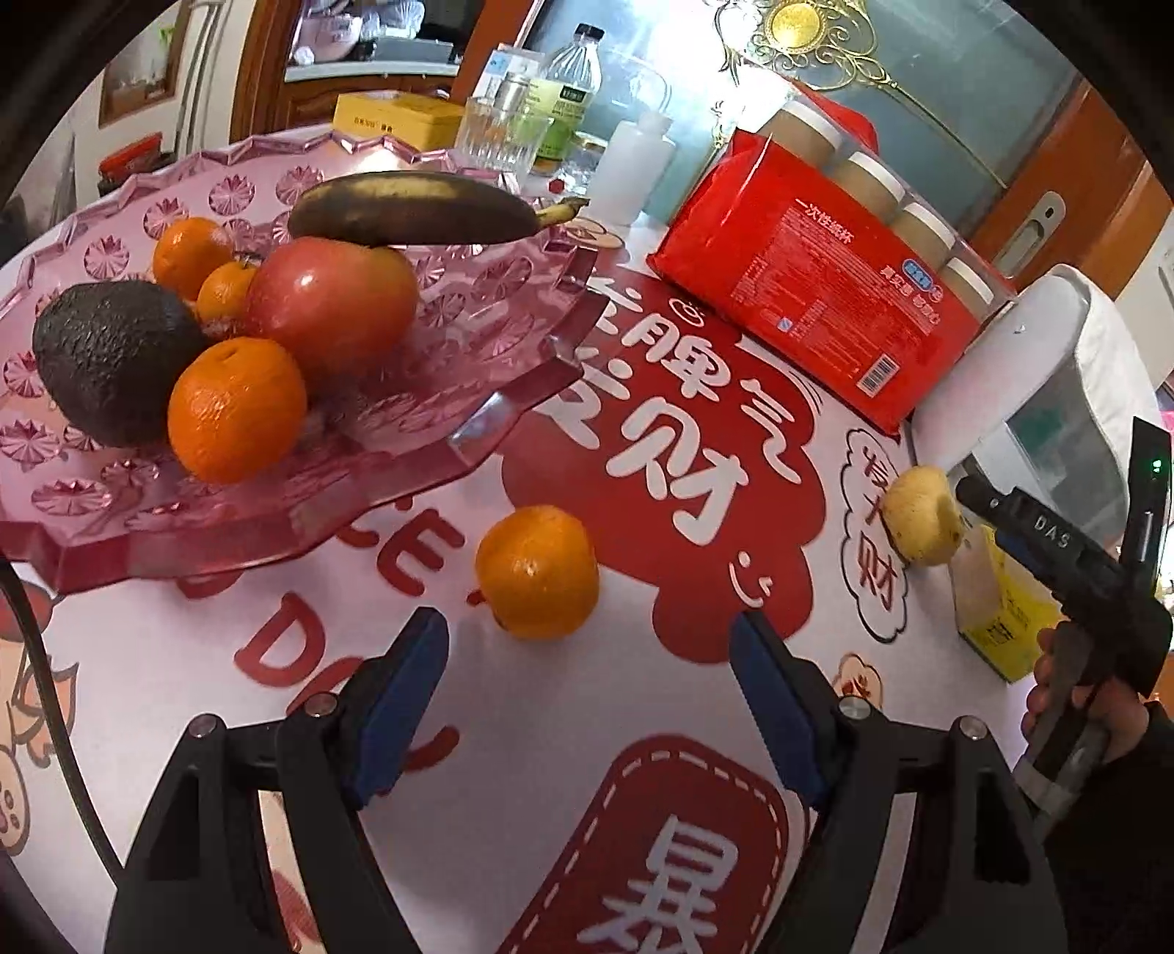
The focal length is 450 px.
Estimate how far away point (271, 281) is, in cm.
11.1
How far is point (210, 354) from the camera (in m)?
0.09
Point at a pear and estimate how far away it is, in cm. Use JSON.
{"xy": [921, 518], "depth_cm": 23.9}
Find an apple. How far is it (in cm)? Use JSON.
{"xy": [331, 309], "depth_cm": 11.5}
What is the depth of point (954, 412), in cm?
31.5
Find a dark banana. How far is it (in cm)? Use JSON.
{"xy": [412, 213], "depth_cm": 12.1}
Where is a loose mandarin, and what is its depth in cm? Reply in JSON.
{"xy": [536, 571], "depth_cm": 12.2}
